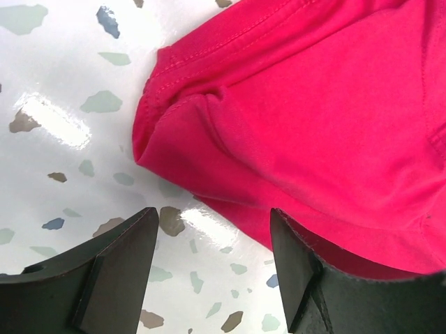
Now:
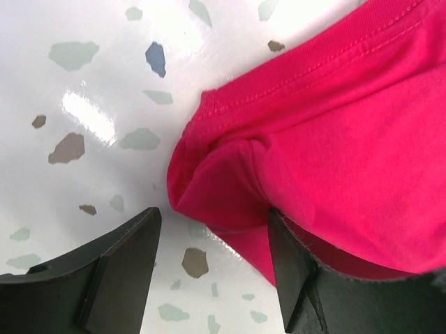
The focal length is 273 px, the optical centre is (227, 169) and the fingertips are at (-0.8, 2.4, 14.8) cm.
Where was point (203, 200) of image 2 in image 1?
[170, 155]
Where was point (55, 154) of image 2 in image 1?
[16, 123]
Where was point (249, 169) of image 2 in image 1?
[207, 122]
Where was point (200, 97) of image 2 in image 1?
[156, 55]
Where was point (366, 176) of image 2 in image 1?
[320, 121]
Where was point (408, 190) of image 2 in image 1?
[360, 132]
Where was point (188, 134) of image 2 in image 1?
[148, 91]
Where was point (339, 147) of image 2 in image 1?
[293, 95]
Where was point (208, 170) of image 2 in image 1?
[168, 125]
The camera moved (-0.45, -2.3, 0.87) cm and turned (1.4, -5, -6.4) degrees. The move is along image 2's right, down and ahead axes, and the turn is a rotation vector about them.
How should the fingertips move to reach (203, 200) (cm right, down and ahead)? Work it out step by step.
In image 1: (170, 155)
Lens distortion: small
Without the rotation = (170, 155) rotated by (-1.4, 5, 6.4) degrees = (196, 157)
Parallax in y = 157 - 200 = -43 px
Pixels from centre = 157 - 169 = -12 px
Depth = (focal length * move down - pixels from centre * move ahead) / parallax = (273 * (-2.3) - (-12) * 0.87) / (-43) = (-627.9 - (-10.44)) / (-43) = -617.46 / (-43) = 14.4 cm
Right of the camera = (x - centre x) * depth / focal length = (203 - 227) * 14.4 / 273 = -1.3 cm
Down from the camera = (y - centre y) * depth / focal length = (200 - 169) * 14.4 / 273 = 1.6 cm
From the fingertips = (right, down, depth) - fingertips = (-1.3, 1.6, 14.4) - (-0.8, 2.4, 14.8) = (-0.5, -0.8, -0.4) cm
Between the fingers? yes
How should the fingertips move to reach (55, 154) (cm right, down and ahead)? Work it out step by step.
In image 1: (16, 123)
Lens distortion: small
Without the rotation = (16, 123) rotated by (-1.4, 5, 6.4) degrees = (58, 112)
Parallax in y = 112 - 154 = -42 px
Pixels from centre = 112 - 169 = -57 px
Depth = (focal length * move down - pixels from centre * move ahead) / parallax = (273 * (-2.3) - (-57) * 0.87) / (-42) = (-627.9 - (-49.59)) / (-42) = -578.31 / (-42) = 13.8 cm
Right of the camera = (x - centre x) * depth / focal length = (55 - 227) * 13.8 / 273 = -8.7 cm
Down from the camera = (y - centre y) * depth / focal length = (154 - 169) * 13.8 / 273 = -0.8 cm
From the fingertips = (right, down, depth) - fingertips = (-8.7, -0.8, 13.8) - (-0.8, 2.4, 14.8) = (-7.9, -3.2, -1.0) cm
Between the fingers? no
